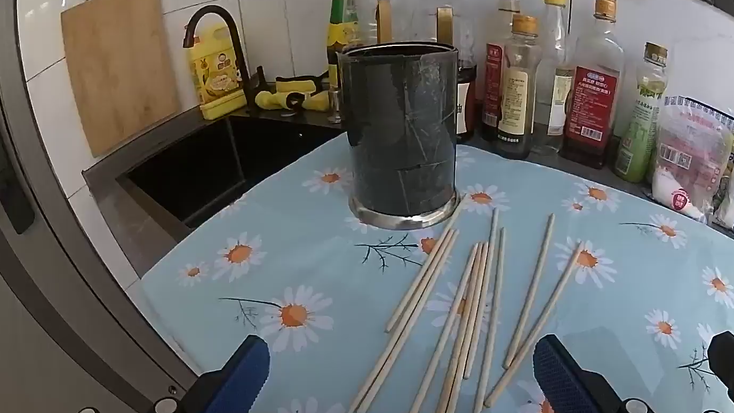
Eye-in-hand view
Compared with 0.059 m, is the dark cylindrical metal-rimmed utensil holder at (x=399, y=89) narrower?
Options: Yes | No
No
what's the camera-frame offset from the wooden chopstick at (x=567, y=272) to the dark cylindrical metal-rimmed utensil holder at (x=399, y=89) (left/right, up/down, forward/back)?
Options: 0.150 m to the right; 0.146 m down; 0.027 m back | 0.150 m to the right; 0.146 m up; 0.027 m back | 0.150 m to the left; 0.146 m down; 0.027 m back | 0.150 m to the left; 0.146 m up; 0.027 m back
0.150 m to the left; 0.146 m up; 0.027 m back
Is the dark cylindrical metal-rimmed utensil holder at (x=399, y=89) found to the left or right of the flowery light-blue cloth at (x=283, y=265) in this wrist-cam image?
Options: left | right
right
